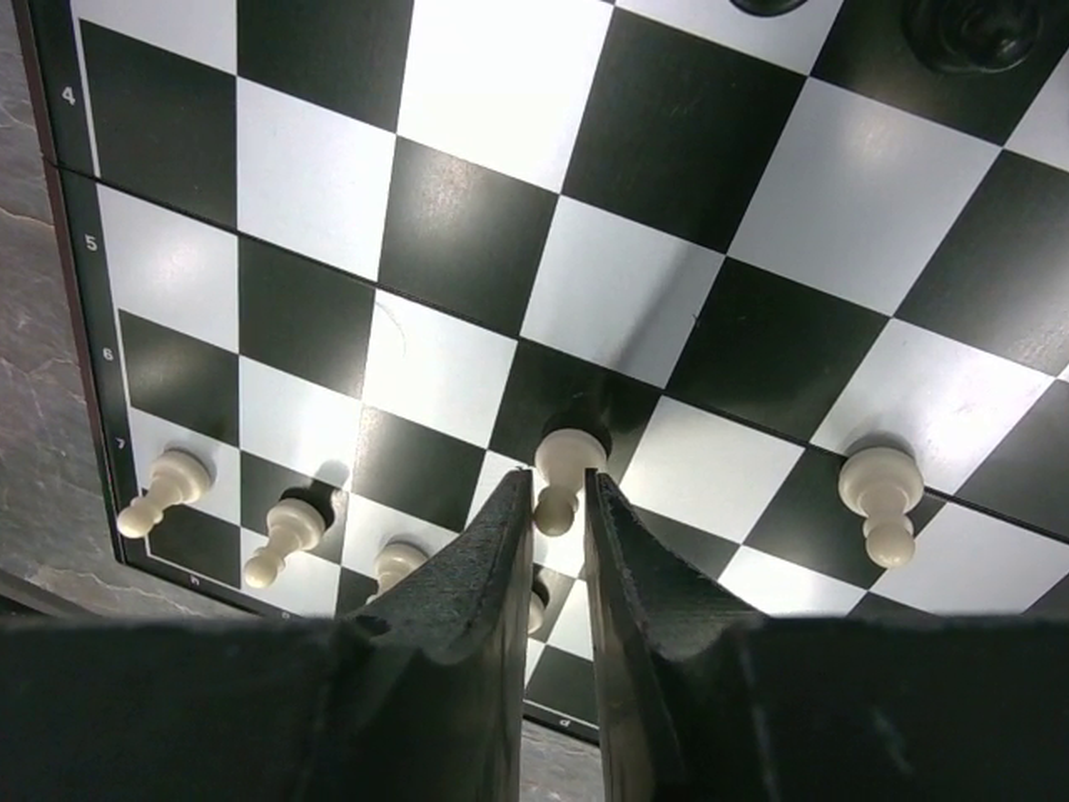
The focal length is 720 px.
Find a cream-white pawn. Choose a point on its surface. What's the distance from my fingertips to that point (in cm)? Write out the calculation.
Where the fingertips would meet: at (556, 488), depth ≈ 14.9 cm
Cream-white pawn: at (296, 525), depth ≈ 19.1 cm
Ahead = object depth − fingertip depth = 19.1 − 14.9 = 4.2 cm
Right of the fingertips ≈ -7.0 cm
Down from the fingertips ≈ 1.5 cm
Straight-line distance = √(ahead² + right² + down²) = √(4.2² + (-7.0)² + 1.5²) = 8.3 cm
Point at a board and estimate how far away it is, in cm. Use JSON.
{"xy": [458, 226], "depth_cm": 13.7}
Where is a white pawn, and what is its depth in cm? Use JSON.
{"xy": [177, 485], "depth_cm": 19.1}
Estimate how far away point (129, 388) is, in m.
0.185
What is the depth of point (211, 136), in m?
0.138
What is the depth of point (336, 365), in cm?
16.4
